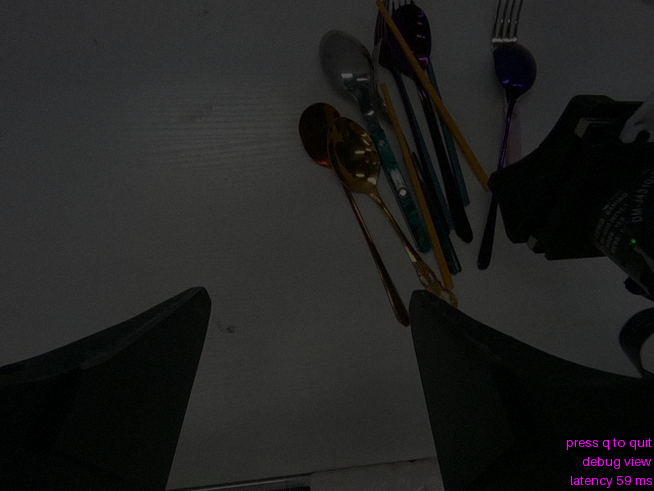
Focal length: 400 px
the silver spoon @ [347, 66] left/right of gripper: right
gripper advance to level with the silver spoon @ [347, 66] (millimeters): 258
